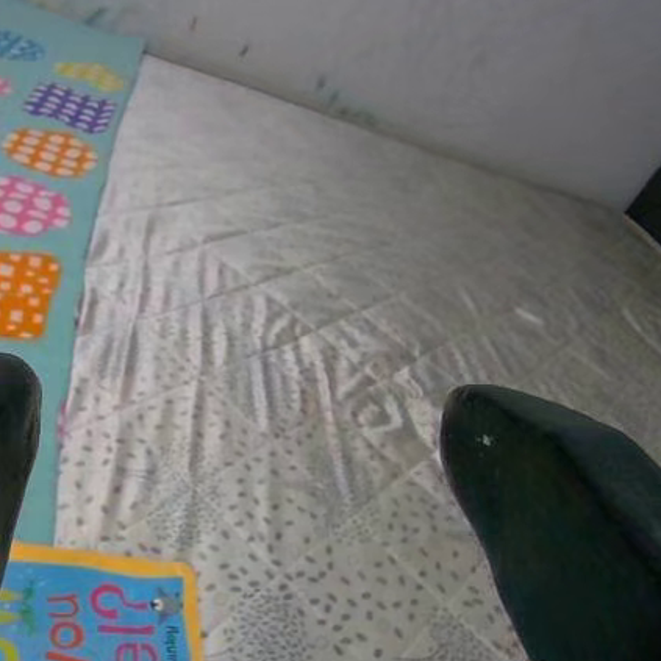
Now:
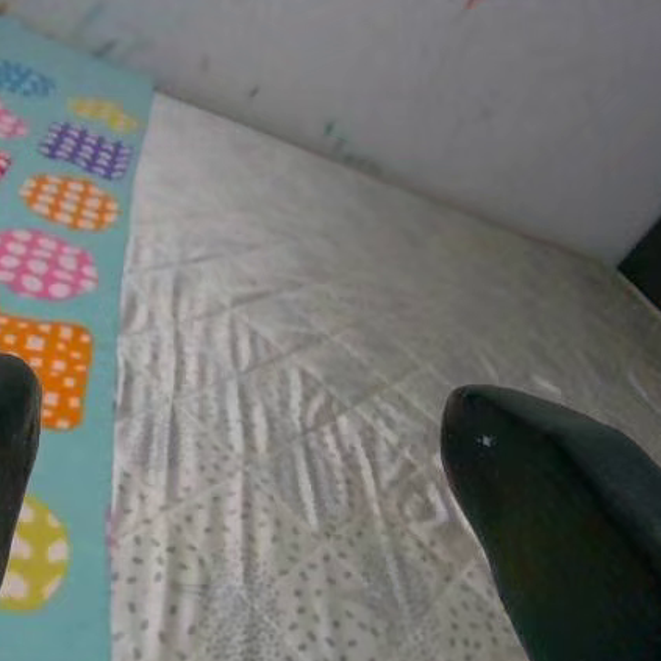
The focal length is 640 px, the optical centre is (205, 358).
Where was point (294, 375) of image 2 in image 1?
[260, 302]
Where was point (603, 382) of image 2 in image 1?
[592, 315]
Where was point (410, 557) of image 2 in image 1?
[358, 456]
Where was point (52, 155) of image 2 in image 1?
[36, 112]
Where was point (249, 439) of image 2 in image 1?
[207, 354]
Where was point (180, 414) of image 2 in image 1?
[141, 332]
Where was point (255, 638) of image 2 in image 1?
[194, 515]
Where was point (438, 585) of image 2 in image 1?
[383, 480]
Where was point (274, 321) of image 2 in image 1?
[245, 255]
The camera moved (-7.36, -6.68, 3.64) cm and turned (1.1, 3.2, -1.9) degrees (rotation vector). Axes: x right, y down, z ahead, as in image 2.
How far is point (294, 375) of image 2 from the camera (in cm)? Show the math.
In image 1: (260, 302)
Lens distortion: small
Without the rotation = (260, 302) rotated by (-1.1, -3.2, 1.9) degrees = (226, 316)
Disparity in x = 226 - 294 = -68 px
Pixels from centre = 226 - 205 = 21 px
Depth = (focal length * move right - pixels from centre * move ahead) / disparity = (640 * (-7.36) - 21 * 3.64) / (-68) = (-4710.4 - 76.44) / (-68) = -4786.84 / (-68) = 70.4 cm
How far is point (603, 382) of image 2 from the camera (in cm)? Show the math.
In image 1: (592, 315)
Lens distortion: small
Without the rotation = (592, 315) rotated by (-1.1, -3.2, 1.9) degrees = (545, 340)
Disparity in x = 545 - 603 = -58 px
Pixels from centre = 545 - 205 = 340 px
Depth = (focal length * move right - pixels from centre * move ahead) / disparity = (640 * (-7.36) - 340 * 3.64) / (-58) = (-4710.4 - 1237.6) / (-58) = -5948 / (-58) = 102.6 cm
